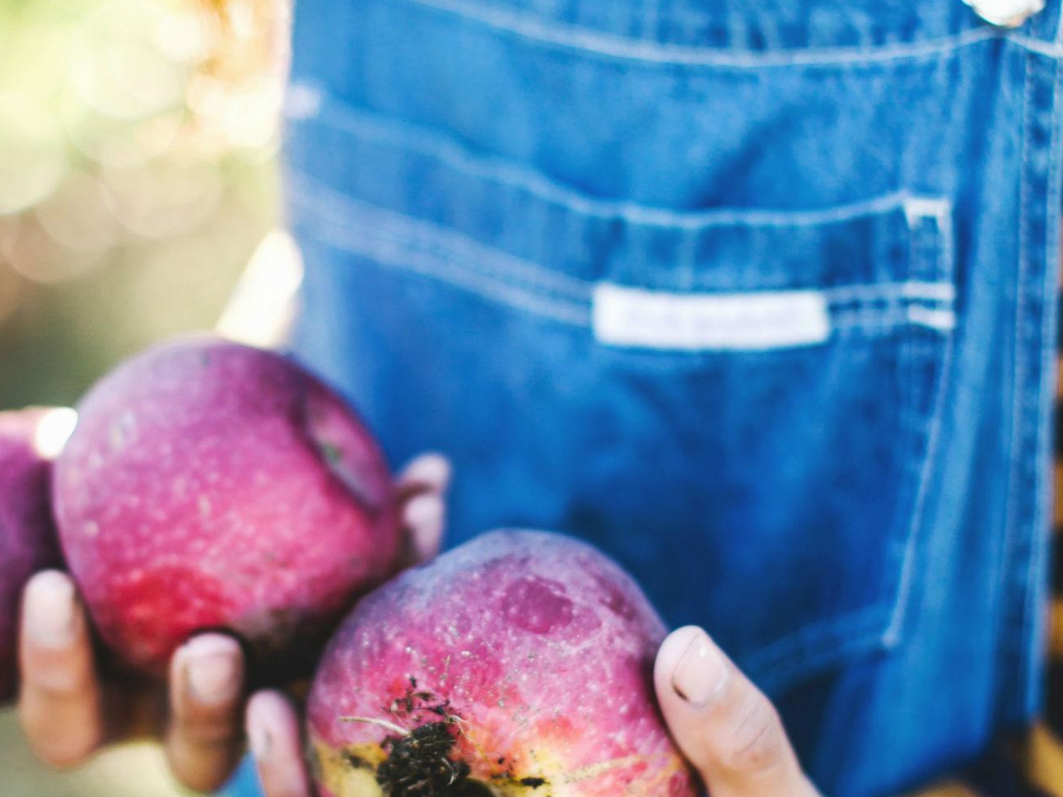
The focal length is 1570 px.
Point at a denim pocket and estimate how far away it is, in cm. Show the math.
Position in the image: (651, 376)
Edge pixels: (292, 207), (920, 503)
Apparent span = √((920 - 292)² + (503 - 207)²) = 694 px
Physical span ≈ 14.5 cm
Distance from the camera = focal length × physical span / apparent span = 1570 × 14.5 / 694 = 32.8 cm
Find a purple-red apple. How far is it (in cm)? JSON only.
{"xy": [501, 738], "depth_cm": 29.0}
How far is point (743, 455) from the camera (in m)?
0.33
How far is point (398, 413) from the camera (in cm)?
38.0
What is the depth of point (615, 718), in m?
0.29
